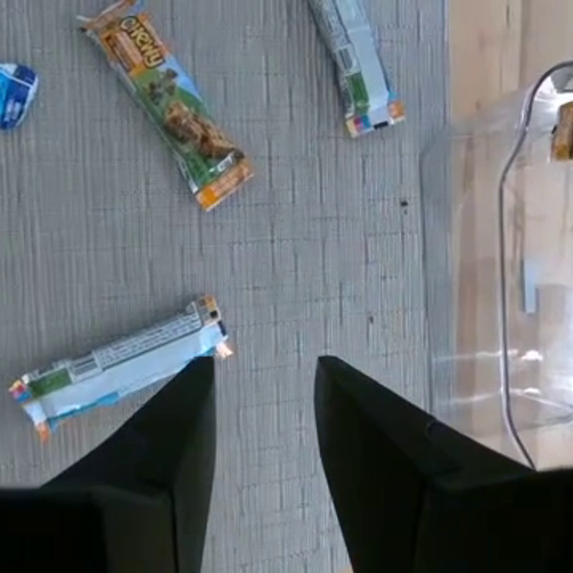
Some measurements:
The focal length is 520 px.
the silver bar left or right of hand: Left.
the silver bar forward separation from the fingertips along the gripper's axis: 18.0 centimetres.
